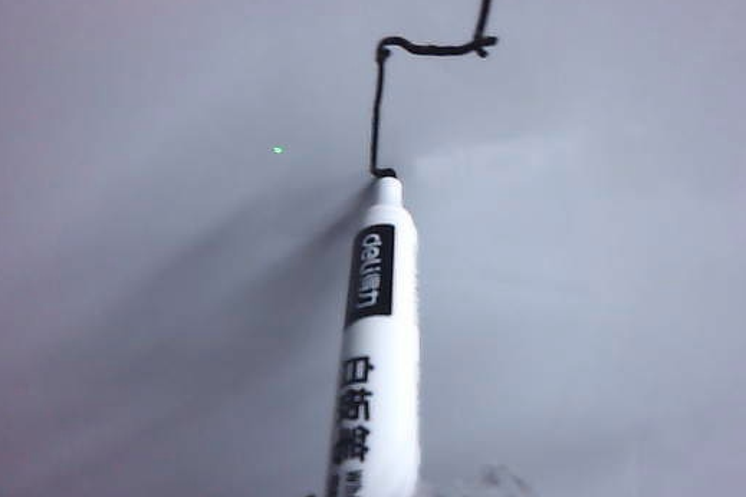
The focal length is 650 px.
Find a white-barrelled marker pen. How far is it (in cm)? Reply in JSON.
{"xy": [371, 387], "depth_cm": 10.7}
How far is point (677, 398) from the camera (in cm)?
17.0
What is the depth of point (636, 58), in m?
0.134
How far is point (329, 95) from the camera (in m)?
0.153
